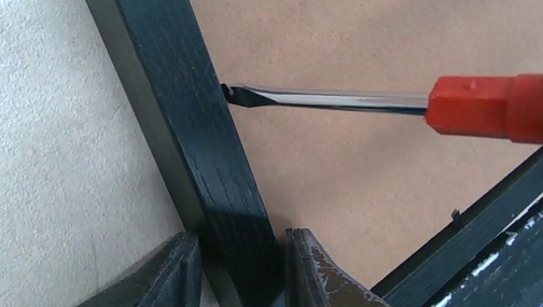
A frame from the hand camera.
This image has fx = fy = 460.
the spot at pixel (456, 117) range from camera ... 0.09 metres
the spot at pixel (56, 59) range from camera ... 0.13 metres
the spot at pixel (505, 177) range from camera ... 0.22 metres
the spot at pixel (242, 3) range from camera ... 0.14 metres
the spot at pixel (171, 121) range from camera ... 0.12 metres
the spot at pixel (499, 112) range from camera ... 0.08 metres
